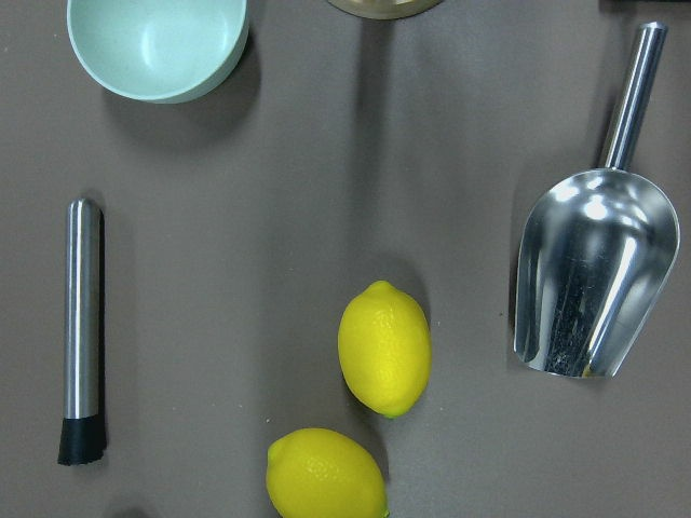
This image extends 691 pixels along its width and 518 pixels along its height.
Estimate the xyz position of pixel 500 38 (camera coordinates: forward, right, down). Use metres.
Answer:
(0.377, 0.116, -0.166)

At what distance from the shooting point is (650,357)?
1.174 feet

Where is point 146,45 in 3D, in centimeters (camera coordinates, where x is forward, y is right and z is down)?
(40.5, -16.3, -17.2)

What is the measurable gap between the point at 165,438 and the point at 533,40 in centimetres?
42.1

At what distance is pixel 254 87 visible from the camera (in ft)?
1.313

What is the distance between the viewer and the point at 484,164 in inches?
14.80

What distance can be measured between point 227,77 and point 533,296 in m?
0.291

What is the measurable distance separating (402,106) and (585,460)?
0.969ft

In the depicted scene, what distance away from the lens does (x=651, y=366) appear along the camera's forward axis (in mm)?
357

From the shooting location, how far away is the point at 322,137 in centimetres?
39.2

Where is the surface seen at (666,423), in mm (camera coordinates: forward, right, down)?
(355, 229, 119)

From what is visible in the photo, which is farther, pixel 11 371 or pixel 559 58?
pixel 11 371

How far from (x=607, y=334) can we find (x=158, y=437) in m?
0.347

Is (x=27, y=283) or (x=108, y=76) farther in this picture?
(x=27, y=283)

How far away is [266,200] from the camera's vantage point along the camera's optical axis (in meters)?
0.396

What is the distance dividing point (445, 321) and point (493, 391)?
0.062 meters

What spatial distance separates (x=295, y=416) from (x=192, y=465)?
3.67 inches

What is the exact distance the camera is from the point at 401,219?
38.2 cm

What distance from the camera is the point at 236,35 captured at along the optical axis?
35.2 centimetres

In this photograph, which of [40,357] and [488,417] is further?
[40,357]

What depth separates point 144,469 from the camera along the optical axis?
40.2cm
